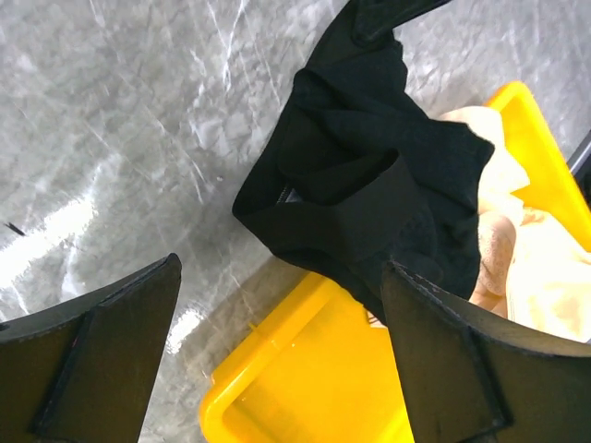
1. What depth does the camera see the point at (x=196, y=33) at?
26.1cm.
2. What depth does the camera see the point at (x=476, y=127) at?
28.5cm.
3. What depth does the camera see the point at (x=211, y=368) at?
26.4cm.
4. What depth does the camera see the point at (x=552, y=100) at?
43.2cm.
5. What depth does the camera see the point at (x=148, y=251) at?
24.7cm.
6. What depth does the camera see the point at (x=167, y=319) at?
13.5cm.
